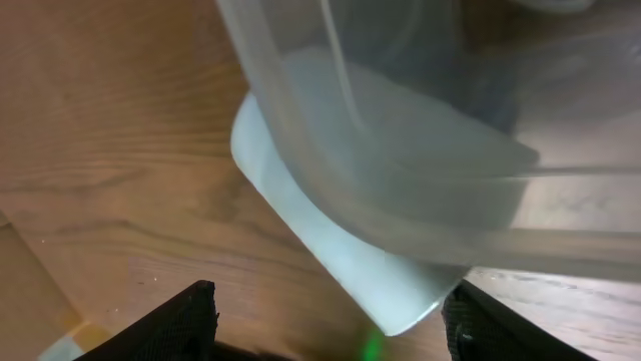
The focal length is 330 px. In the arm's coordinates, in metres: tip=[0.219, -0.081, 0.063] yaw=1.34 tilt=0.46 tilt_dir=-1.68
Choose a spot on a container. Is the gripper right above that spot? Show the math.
Container: pixel (451, 106)
Going straight down, the gripper lands at: (389, 188)
Error right in the picture ≈ 0.019 m
Error up in the picture ≈ 0.040 m
Picture right, in the arm's axes = (cos(yaw), sin(yaw)) = (cos(1.34), sin(1.34)) = (0.229, 0.973)
Picture up, in the arm's axes = (-sin(yaw), cos(yaw)) = (-0.973, 0.229)
Move = error right × picture right + error up × picture up = 0.019 × (0.229, 0.973) + 0.040 × (-0.973, 0.229) = (-0.035, 0.028) m
Goal = tip + move = (0.219, -0.081) + (-0.035, 0.028) = (0.184, -0.053) m
Distance to move = √((-0.035)² + 0.028²) = 0.045 m
Lined up (within 0.02 m)? 0.045 ≥ 0.02, so no
